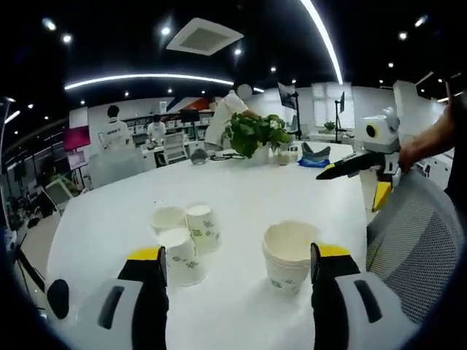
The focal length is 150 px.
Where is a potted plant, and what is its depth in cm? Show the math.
Position in the image: (250, 135)
Edge pixels: (230, 120), (279, 145)
Size in pixels = sqrt((279 - 230)**2 + (145 - 120)**2) = 55 px
Physical size ~ 30.4 cm
Distance from the camera = focal length * physical size / size in pixels = 150 * 30.4 / 55 = 82.9 cm
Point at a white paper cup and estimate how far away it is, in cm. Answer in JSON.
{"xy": [168, 218], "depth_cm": 25.3}
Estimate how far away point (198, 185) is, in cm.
63.8
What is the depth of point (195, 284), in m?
0.20
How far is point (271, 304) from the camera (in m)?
0.15
